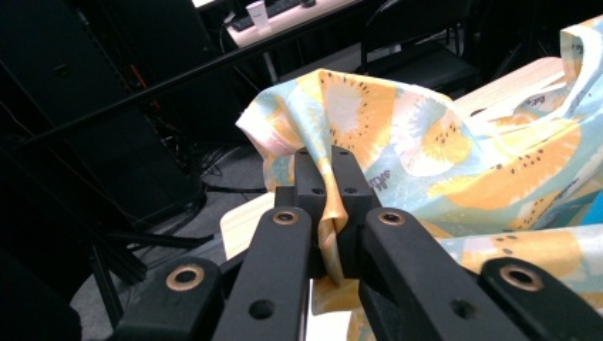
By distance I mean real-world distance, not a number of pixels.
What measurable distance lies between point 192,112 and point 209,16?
0.562 m

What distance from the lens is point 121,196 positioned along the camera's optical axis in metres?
1.430

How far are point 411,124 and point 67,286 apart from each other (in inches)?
61.72

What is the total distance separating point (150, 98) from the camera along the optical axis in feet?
3.394

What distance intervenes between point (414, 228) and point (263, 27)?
137.0cm

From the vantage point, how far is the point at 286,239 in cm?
6.7

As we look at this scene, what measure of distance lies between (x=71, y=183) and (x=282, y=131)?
1360 millimetres

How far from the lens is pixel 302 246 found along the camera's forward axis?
6.5 cm

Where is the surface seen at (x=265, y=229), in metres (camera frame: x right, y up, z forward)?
(-0.008, -0.013, 0.070)

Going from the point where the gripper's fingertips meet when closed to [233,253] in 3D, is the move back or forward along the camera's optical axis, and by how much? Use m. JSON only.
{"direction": "forward", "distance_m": 0.409}

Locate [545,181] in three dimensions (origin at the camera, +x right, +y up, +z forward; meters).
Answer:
(0.093, -0.004, 0.117)

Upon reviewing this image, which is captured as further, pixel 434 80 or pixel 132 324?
pixel 434 80

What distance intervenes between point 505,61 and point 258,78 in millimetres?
1428

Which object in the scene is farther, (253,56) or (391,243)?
(253,56)

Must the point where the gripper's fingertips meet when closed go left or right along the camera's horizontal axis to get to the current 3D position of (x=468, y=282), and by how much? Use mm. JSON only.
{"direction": "right", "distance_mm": 20}

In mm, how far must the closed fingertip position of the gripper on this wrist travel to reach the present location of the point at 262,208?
482

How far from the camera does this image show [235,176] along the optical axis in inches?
73.08

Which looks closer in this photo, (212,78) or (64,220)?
(64,220)

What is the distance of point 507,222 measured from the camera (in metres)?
0.117

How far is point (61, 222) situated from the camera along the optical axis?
112.9cm

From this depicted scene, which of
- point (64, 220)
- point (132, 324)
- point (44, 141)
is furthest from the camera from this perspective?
point (64, 220)

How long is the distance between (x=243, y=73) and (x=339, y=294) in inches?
85.09

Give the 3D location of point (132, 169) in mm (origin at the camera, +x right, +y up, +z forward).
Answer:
(-775, 5, 1415)

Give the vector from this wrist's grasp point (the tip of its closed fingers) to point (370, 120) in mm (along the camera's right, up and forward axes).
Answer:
(18, 23, 14)

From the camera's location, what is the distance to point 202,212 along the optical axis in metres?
1.690

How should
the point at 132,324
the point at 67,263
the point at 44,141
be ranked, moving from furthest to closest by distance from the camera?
the point at 67,263 > the point at 44,141 > the point at 132,324

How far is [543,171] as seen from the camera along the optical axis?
0.117 meters
